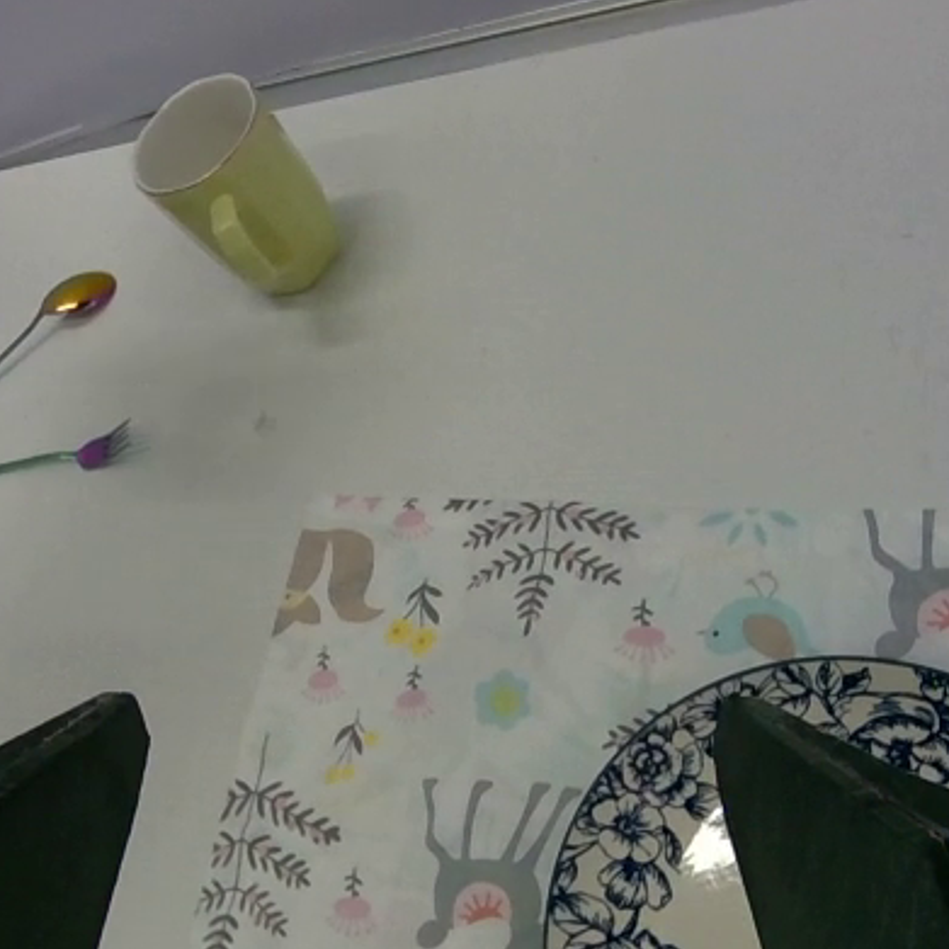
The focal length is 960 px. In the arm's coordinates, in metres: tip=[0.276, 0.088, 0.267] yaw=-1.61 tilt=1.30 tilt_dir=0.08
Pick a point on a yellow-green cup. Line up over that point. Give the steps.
Yellow-green cup: pixel (219, 166)
Where the gripper would land: (714, 883)
Gap right in the image ≈ -0.190 m
Gap up in the image ≈ 0.354 m
Image right, in the arm's axes = (cos(yaw), sin(yaw)) = (cos(-1.61), sin(-1.61)) = (-0.039, -0.999)
Image up, in the arm's axes = (-sin(yaw), cos(yaw)) = (0.999, -0.039)
Move = gap right × image right + gap up × image up = -0.190 × (-0.039, -0.999) + 0.354 × (0.999, -0.039) = (0.361, 0.176) m
Target = tip + move = (0.276, 0.088) + (0.361, 0.176) = (0.637, 0.264) m
Length of the move = √(0.361² + 0.176²) = 0.402 m
Lined up to begin with (within 0.02 m)? 0.402 ≥ 0.02, so no
